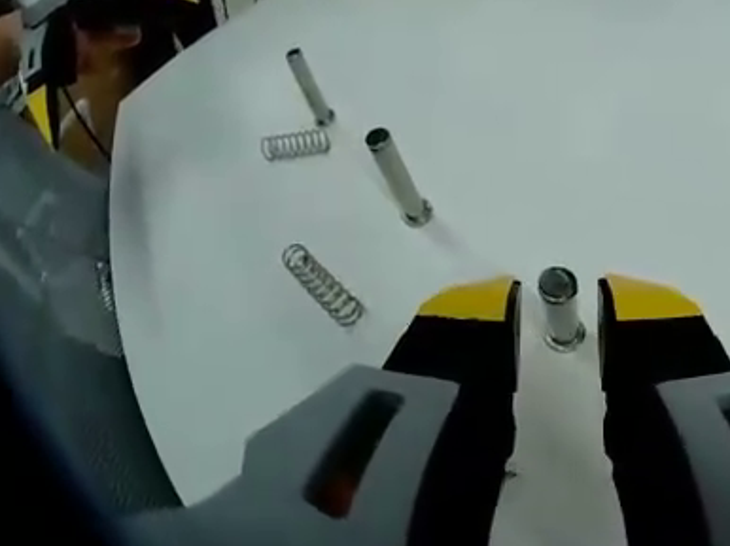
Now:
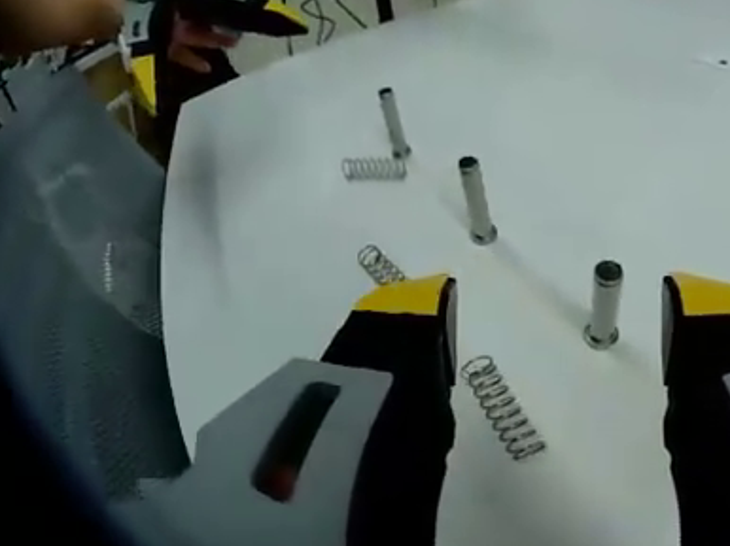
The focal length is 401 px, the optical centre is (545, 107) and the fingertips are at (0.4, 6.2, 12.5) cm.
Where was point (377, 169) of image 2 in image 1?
[298, 144]
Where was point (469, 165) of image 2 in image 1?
[380, 140]
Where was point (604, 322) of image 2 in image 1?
[564, 326]
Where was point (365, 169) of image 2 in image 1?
[287, 146]
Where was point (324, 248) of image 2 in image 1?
[251, 250]
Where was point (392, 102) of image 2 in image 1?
[303, 64]
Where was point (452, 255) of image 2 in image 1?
[385, 243]
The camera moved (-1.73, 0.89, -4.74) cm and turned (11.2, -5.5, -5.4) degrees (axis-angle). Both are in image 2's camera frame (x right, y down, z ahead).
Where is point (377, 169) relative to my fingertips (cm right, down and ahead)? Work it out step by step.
Match in image 1: (298, 144)
Lens distortion: too large to triangulate
Depth ≈ 28.7 cm
Right of the camera ≈ -13.0 cm
Down from the camera ≈ 4.7 cm
Offset = (right, down, depth) − fingertips = (-13.0, 4.7, 28.7) − (0.4, 6.2, 12.5) = (-13.4, -1.5, 16.2) cm
Between the fingers? no
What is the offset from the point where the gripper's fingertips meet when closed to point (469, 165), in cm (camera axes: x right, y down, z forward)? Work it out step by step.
Match in image 1: (380, 140)
Lens distortion: too large to triangulate
Depth ≈ 20.7 cm
Right of the camera = (x − centre x) × depth ÷ focal length = (469 − 545) × 20.7 ÷ 401 = -3.9 cm
Down from the camera = (y − centre y) × depth ÷ focal length = (165 − 107) × 20.7 ÷ 401 = 3.0 cm
Offset = (right, down, depth) − fingertips = (-3.9, 3.0, 20.7) − (0.4, 6.2, 12.5) = (-4.3, -3.2, 8.2) cm
Between the fingers? no
